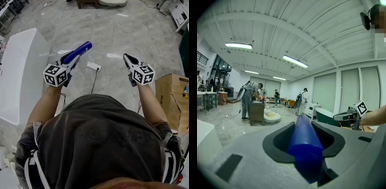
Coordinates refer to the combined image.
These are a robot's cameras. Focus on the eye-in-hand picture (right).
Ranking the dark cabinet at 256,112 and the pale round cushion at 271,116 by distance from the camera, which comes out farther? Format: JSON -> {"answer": "pale round cushion"}
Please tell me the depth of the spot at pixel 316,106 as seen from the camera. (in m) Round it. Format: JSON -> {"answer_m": 2.6}
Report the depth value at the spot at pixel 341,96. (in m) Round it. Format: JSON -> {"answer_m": 1.9}
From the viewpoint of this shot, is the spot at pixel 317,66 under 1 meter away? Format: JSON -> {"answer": false}
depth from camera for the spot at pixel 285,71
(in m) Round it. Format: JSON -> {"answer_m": 4.2}
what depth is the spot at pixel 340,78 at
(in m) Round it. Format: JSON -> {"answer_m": 1.9}
